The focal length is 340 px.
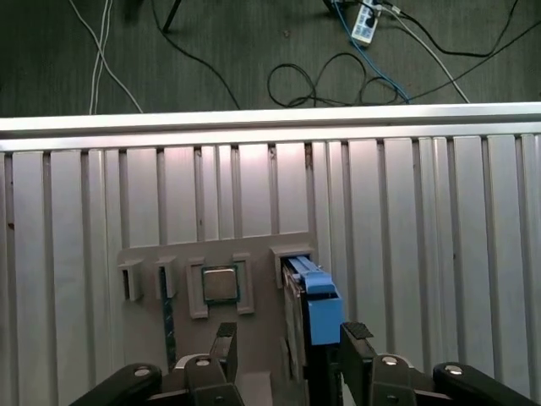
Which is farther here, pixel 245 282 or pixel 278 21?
pixel 278 21

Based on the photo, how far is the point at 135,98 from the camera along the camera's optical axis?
1.195 metres

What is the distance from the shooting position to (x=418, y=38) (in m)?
1.249

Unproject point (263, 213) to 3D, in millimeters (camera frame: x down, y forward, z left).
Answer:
(7, 362, 6)

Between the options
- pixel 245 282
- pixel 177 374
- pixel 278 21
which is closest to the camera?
pixel 177 374

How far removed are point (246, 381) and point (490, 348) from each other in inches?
10.69

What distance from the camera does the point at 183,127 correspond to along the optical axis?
365mm

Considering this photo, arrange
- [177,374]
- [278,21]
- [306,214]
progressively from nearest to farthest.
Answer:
1. [177,374]
2. [306,214]
3. [278,21]

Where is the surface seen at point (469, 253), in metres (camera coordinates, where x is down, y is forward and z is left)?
(0.052, 0.371, -0.224)

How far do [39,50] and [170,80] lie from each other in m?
0.482

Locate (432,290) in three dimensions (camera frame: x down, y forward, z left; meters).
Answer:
(0.092, 0.367, -0.181)

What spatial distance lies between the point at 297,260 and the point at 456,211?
20.3 cm

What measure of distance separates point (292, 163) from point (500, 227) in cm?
24.5

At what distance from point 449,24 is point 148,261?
4.695 ft

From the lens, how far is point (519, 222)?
37.4 cm

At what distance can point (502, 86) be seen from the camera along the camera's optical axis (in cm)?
126.5

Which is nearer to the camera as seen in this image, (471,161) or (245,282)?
(245,282)

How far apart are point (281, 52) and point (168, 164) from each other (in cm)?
101.4

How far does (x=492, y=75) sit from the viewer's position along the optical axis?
1.264 m

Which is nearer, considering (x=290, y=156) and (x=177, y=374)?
(x=177, y=374)

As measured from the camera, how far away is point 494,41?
4.158ft

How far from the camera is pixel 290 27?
1222 millimetres

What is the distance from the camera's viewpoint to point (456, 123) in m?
0.376
